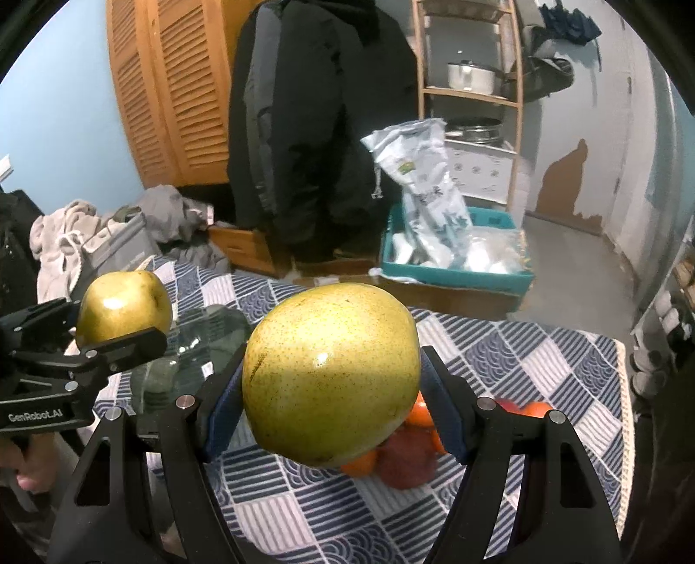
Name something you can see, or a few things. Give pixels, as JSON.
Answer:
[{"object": "clear glass plate", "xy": [196, 352]}]

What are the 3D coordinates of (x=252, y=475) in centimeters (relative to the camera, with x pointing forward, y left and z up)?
(24.7, 10.0, -23.3)

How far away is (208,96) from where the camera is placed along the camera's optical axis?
0.628 meters

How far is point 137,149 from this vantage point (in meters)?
0.898

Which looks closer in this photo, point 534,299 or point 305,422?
point 305,422

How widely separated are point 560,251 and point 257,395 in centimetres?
158.4

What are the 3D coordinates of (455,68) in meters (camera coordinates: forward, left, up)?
(0.529, -0.344, 0.610)

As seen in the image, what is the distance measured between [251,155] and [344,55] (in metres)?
0.361

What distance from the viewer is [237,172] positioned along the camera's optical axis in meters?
0.699

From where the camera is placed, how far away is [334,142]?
583mm

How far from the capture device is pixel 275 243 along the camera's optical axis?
0.996 m

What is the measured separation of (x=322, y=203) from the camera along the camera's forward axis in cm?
71.3

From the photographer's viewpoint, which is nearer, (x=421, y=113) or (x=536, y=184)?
(x=421, y=113)

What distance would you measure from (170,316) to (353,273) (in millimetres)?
735

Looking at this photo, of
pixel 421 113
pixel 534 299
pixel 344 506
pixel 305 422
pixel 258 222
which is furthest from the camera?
pixel 534 299

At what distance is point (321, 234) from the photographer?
0.767 meters

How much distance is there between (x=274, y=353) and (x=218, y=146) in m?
0.900

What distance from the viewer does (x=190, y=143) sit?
78.3cm
